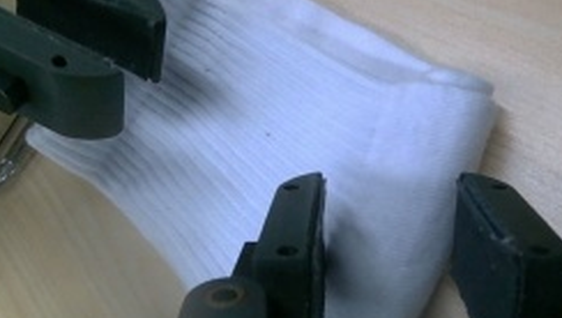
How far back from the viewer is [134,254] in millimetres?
171

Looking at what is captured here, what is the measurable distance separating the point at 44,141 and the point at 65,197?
0.024 m

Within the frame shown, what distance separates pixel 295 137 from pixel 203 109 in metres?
0.047

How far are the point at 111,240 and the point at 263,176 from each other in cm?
7.4

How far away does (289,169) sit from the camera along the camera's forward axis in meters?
0.129

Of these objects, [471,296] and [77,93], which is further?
[77,93]

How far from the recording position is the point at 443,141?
0.309 ft

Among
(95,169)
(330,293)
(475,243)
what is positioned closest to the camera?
(475,243)

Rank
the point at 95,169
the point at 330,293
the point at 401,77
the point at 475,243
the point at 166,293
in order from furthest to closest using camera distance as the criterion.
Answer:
the point at 95,169
the point at 166,293
the point at 401,77
the point at 330,293
the point at 475,243

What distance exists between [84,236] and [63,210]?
0.018m

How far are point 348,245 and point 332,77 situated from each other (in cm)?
5.3

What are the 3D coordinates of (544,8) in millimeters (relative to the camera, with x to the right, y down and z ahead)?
(67, -38, 120)

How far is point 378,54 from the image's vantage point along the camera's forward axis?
0.457 feet

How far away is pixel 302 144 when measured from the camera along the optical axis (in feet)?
0.420

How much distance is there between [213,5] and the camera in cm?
17.7

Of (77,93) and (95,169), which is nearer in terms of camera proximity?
(77,93)

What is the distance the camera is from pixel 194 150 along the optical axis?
0.535ft

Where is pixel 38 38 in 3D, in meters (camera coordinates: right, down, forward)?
(-0.050, -0.025, 0.112)

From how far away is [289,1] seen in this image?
0.164 meters

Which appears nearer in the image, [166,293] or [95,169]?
[166,293]

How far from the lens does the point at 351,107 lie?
12.2 centimetres

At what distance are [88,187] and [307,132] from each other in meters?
0.104

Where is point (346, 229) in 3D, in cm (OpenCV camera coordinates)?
(1.4, 1.4, 10.0)
